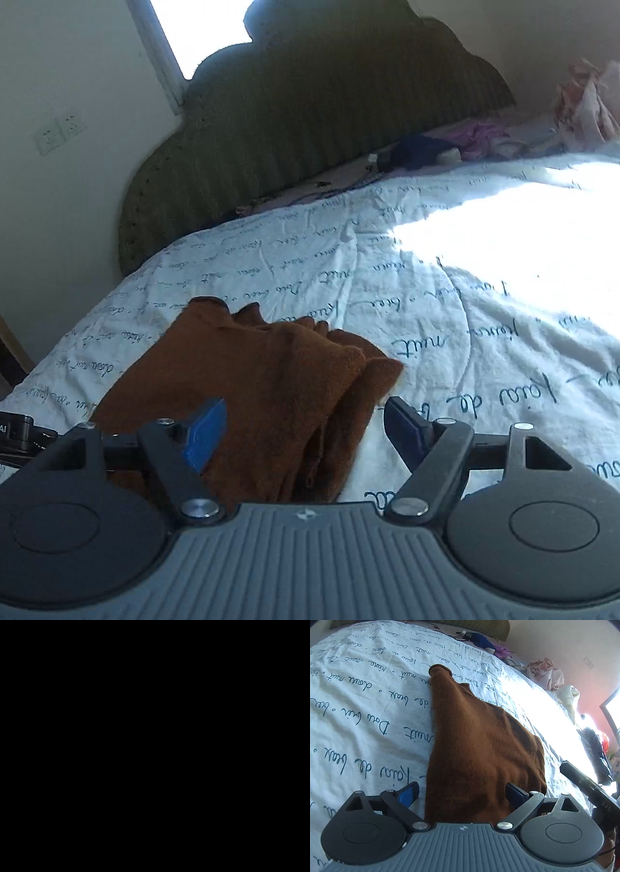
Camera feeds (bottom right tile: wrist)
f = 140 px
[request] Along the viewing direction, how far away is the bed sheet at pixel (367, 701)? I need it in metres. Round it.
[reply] The camera is 0.17 m from the bed sheet at pixel (367, 701).
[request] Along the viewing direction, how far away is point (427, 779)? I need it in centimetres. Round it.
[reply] 14 cm.
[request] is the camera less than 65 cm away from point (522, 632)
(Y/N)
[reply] N.
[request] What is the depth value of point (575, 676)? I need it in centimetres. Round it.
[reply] About 136 cm from the camera.
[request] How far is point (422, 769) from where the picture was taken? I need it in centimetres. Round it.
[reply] Maybe 17 cm.
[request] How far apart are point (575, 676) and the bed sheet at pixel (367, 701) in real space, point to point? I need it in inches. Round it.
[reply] My estimate is 90 in.
